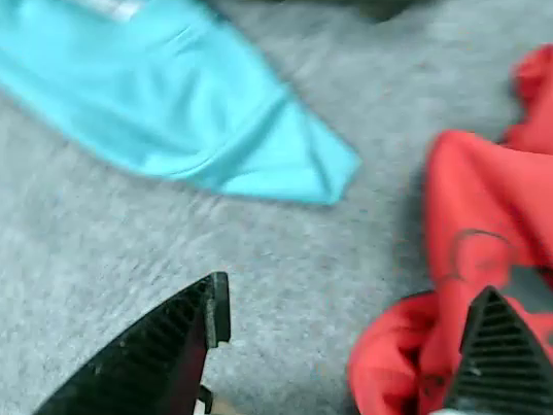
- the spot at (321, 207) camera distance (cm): 25.4
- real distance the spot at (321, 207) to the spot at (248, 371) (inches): 4.1
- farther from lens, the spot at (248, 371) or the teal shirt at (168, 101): spot at (248, 371)
